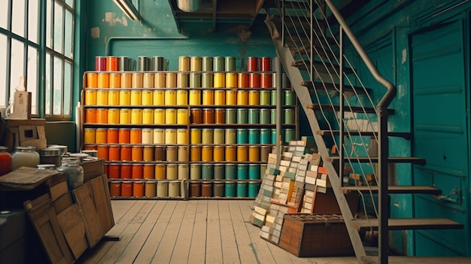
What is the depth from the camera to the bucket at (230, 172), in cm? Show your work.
Opposite edges: (230, 164), (230, 179)
Real span across the line of sight ≈ 27.7 cm
Span in pixels = 179 - 164 = 15 px
Focal length ≈ 370 px
Depth = focal length × real span / span in pixels = 370 × 27.7 / 15 = 683.3 cm
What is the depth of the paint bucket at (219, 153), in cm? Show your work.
Opposite edges: (218, 145), (218, 161)
Real span across the line of sight ≈ 28.1 cm
Span in pixels = 161 - 145 = 16 px
Depth = focal length × real span / span in pixels = 370 × 28.1 / 16 = 649.8 cm
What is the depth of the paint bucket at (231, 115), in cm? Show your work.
Opposite edges: (231, 108), (231, 123)
Real span across the line of sight ≈ 27.1 cm
Span in pixels = 123 - 108 = 15 px
Depth = focal length × real span / span in pixels = 370 × 27.1 / 15 = 668.5 cm
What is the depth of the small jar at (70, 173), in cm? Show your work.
Opposite edges: (63, 157), (79, 186)
Real span across the line of sight ≈ 30.7 cm
Span in pixels = √((79 - 63)² + (186 - 157)²) = 33 px
Depth = focal length × real span / span in pixels = 370 × 30.7 / 33 = 344.2 cm
